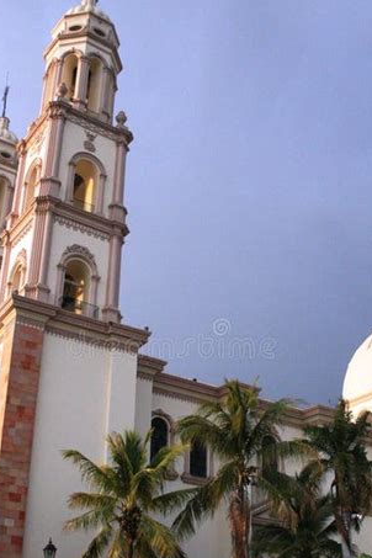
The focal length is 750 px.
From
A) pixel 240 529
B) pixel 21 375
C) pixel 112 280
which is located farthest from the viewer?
pixel 112 280

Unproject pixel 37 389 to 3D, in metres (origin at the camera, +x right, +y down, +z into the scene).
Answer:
(-4.88, 3.64, 24.41)

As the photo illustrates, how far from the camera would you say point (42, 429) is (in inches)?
945

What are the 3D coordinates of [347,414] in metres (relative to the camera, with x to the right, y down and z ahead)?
(5.68, 4.75, 26.11)

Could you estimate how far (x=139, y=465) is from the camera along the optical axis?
71.0 feet

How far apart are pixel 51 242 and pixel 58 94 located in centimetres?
729

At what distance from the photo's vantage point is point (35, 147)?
106ft

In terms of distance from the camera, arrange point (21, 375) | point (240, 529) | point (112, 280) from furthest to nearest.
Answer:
point (112, 280), point (21, 375), point (240, 529)

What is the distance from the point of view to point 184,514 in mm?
21862

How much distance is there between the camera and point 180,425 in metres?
22.6

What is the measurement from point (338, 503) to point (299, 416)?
30.7 feet

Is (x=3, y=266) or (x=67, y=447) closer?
(x=67, y=447)

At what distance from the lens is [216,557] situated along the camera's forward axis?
88.6ft

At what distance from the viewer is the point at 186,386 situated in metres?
29.7

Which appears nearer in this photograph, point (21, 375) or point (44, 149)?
point (21, 375)

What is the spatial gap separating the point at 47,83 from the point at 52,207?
8174mm

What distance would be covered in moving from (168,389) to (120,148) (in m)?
10.4

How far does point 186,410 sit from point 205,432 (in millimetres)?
7420

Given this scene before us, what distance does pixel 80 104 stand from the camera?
106 ft

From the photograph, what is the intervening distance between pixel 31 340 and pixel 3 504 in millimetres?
5568

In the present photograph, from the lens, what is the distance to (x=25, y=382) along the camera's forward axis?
24.2 m

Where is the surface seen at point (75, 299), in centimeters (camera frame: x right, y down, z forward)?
(-428, 82, 2908)

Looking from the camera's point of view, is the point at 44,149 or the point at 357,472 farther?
the point at 44,149
